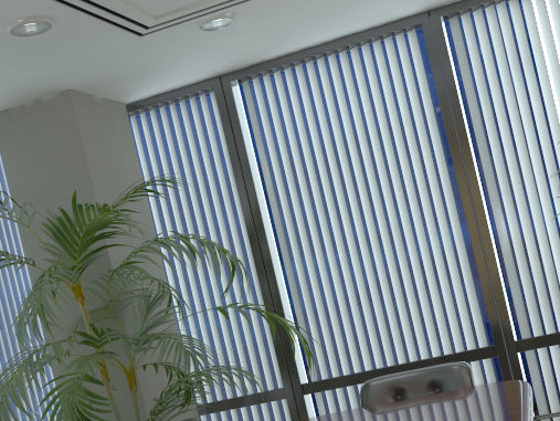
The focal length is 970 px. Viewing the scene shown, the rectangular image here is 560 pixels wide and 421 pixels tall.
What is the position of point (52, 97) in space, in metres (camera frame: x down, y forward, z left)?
(-0.72, 6.45, 1.48)

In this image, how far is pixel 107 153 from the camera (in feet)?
22.0

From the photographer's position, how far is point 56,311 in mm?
6440

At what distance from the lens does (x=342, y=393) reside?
6.81m

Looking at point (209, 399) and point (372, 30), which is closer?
point (372, 30)

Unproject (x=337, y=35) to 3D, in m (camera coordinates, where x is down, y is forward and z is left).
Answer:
(-1.16, 6.69, -0.39)

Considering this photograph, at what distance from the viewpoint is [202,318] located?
714 centimetres

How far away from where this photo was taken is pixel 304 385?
6.83 m

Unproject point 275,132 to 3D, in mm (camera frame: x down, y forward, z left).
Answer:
(-554, 7052, 31)

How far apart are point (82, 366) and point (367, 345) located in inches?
104

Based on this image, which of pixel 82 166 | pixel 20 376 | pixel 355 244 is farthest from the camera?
pixel 355 244

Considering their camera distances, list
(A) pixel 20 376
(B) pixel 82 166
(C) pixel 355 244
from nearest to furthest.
(A) pixel 20 376 < (B) pixel 82 166 < (C) pixel 355 244

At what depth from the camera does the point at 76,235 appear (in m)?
5.43

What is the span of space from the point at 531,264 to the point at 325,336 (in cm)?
152

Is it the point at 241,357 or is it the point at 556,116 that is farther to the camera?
the point at 241,357

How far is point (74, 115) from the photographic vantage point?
6.41 meters

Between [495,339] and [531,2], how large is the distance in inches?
86.9

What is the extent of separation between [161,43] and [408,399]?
8.35 ft

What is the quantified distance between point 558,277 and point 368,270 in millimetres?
1283

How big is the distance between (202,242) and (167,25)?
1.27 meters

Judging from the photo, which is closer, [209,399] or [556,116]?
[556,116]

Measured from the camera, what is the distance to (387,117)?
6814 mm

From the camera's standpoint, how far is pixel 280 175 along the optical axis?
6973 millimetres
